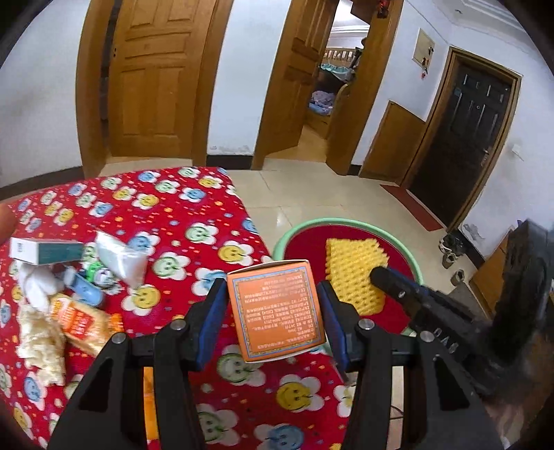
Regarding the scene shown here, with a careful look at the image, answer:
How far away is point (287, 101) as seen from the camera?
66.55 inches

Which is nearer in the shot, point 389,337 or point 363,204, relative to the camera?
point 389,337

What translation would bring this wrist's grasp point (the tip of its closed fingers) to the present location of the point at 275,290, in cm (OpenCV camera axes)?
(0.1, -0.5, -2.8)

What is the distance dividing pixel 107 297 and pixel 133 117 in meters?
1.716

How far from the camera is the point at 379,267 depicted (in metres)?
0.168

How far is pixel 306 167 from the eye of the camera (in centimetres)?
191.2

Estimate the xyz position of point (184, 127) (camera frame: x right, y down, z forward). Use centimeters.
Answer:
(-68.0, -77.2, 137.5)

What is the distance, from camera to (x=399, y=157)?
2.037 m

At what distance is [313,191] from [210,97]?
101.6 cm

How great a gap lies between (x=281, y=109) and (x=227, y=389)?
1973 millimetres

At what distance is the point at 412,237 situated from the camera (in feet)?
4.801

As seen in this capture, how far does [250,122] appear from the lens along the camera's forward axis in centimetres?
135.0

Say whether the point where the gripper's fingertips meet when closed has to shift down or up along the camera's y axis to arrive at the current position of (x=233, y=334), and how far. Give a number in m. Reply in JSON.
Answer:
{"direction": "down", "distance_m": 0.056}

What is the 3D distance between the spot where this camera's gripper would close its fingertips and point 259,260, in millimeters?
107

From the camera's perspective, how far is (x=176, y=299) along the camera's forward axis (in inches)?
6.92

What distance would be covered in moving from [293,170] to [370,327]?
5.991ft

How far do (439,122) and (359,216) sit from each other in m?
1.715

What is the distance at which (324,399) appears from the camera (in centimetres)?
13.2

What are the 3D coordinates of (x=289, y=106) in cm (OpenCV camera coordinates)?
(14.1, -115.5, 176.9)

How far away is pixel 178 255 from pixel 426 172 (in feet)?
8.942

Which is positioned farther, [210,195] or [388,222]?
[388,222]

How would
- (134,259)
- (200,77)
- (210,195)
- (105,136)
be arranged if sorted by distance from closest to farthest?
(134,259), (210,195), (200,77), (105,136)

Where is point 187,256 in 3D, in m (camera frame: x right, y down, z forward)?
(-0.094, 0.030, 0.216)

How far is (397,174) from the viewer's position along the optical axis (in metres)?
2.235

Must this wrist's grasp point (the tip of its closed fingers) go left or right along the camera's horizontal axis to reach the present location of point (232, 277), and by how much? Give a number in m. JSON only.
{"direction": "left", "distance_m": 0.020}

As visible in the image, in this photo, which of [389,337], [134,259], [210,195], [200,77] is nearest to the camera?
[389,337]
